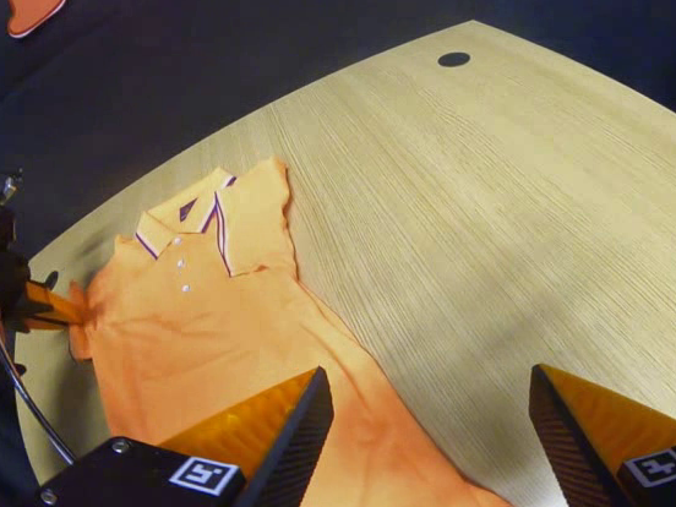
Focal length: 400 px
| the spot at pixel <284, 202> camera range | 16.9 in |
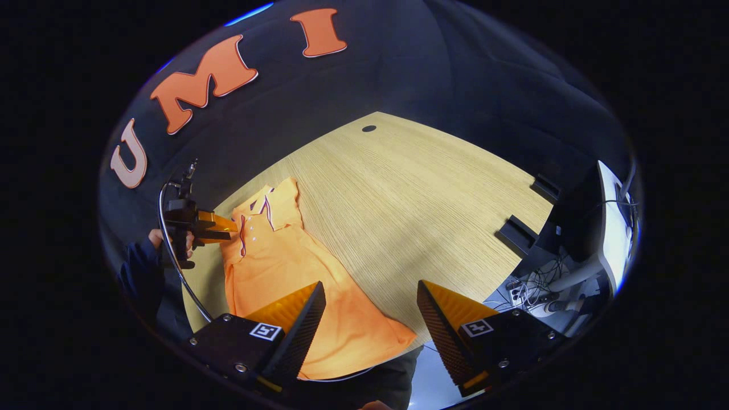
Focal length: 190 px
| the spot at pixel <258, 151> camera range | 21.4 in |
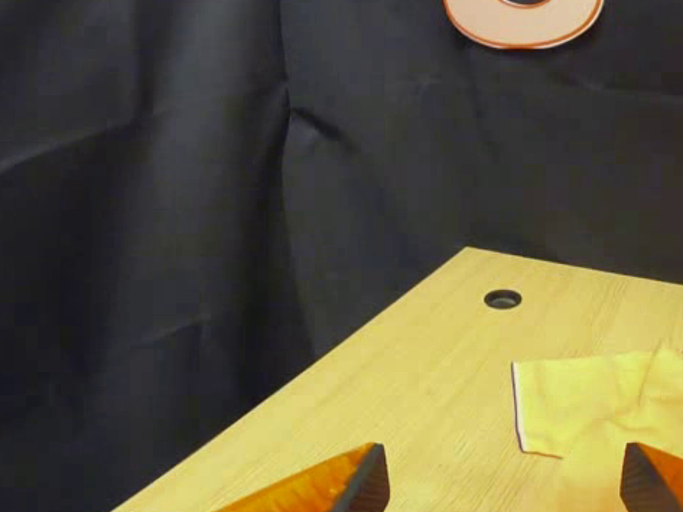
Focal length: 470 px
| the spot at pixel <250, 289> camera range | 27.9 in |
